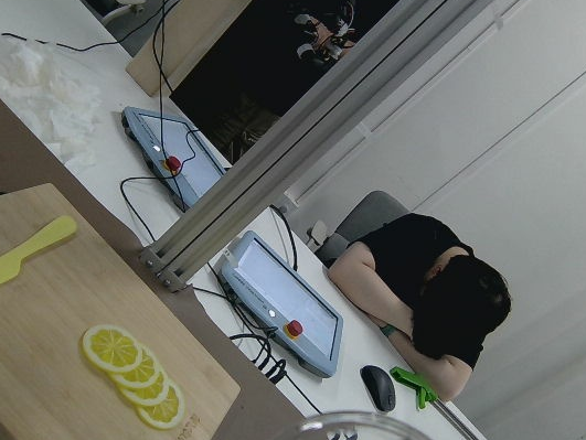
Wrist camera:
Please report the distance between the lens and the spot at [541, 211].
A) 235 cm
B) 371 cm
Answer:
A)
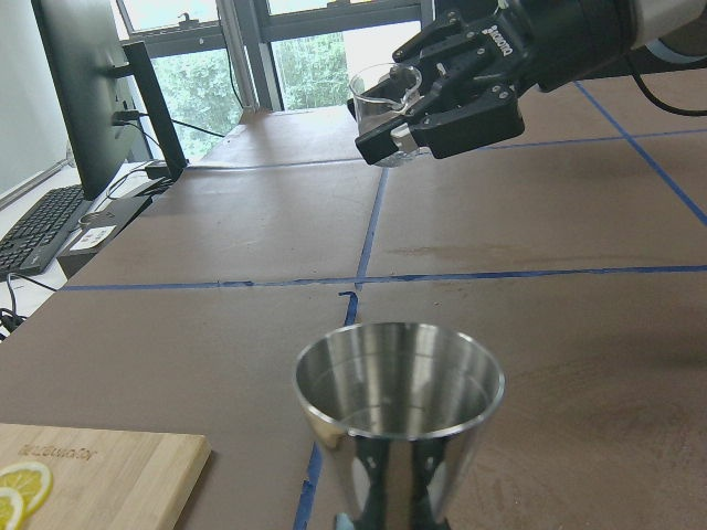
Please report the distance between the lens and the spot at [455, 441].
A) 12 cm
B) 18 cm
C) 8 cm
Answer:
B)
